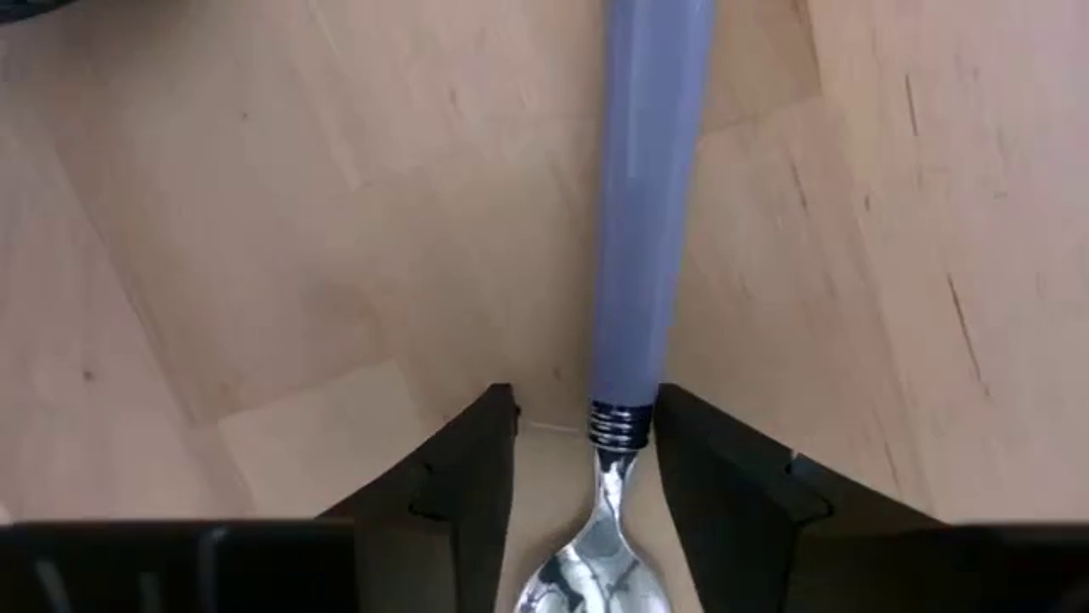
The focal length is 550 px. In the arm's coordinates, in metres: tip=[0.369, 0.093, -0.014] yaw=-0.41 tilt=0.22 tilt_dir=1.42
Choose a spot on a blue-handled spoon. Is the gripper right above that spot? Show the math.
Blue-handled spoon: pixel (645, 256)
Going straight down, the gripper lands at: (593, 402)
Error right in the picture ≈ 0.008 m
Error up in the picture ≈ 0.030 m
Picture right, in the arm's axes = (cos(yaw), sin(yaw)) = (cos(-0.41), sin(-0.41)) = (0.917, -0.399)
Picture up, in the arm's axes = (-sin(yaw), cos(yaw)) = (0.399, 0.917)
Move = error right × picture right + error up × picture up = 0.008 × (0.917, -0.399) + 0.030 × (0.399, 0.917) = (0.019, 0.024) m
Target = tip + move = (0.369, 0.093) + (0.019, 0.024) = (0.388, 0.117) m
Distance to move = √(0.019² + 0.024²) = 0.031 m
Lined up (within 0.02 m)? 0.031 ≥ 0.02, so no
